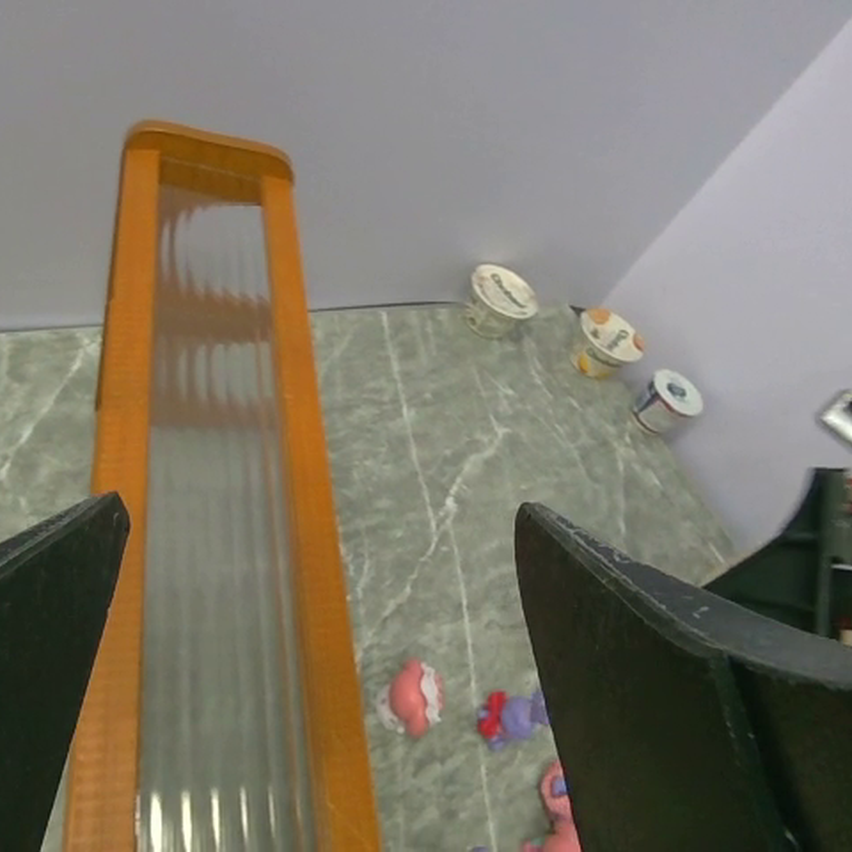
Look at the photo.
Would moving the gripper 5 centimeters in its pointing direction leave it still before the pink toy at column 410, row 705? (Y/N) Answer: Y
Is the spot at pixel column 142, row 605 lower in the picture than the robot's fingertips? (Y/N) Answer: Y
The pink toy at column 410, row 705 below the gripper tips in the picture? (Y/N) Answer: Y
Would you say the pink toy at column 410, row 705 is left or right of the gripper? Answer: Right
